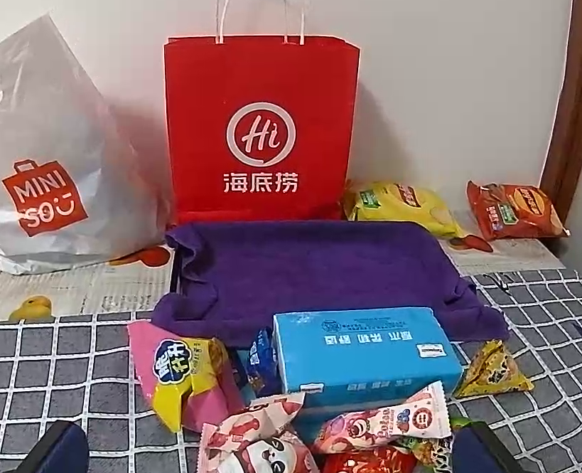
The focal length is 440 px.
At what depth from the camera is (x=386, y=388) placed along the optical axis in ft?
1.098

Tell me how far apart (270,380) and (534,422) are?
0.262m

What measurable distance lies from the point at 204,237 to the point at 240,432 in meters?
0.331

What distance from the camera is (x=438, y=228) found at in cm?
63.2

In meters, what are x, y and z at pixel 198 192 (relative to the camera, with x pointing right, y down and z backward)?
(-0.118, -0.058, -0.554)

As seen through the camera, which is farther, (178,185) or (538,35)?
(538,35)

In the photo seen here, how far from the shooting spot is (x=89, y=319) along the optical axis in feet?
1.381

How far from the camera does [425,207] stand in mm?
652

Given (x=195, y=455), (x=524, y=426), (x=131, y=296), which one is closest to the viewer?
(x=195, y=455)

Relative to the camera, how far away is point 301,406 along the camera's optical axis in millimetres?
329

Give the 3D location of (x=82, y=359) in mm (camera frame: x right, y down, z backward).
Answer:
(-206, 116, -383)

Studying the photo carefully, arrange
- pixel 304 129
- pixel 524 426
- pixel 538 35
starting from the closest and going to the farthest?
pixel 524 426, pixel 304 129, pixel 538 35

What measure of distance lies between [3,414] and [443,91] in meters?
0.736

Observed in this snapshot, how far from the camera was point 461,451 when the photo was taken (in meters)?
0.095

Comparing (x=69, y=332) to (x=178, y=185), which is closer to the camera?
(x=69, y=332)

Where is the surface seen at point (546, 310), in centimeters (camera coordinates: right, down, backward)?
(33.9, 8.6, -50.4)

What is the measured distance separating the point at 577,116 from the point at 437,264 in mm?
464

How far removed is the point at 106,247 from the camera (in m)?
0.526

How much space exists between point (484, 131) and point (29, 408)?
77.3 centimetres

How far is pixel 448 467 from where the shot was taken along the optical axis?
0.283m

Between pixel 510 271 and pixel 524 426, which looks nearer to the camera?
pixel 524 426

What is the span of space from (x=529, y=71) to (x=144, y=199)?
67.5 cm

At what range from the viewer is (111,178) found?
0.484 metres
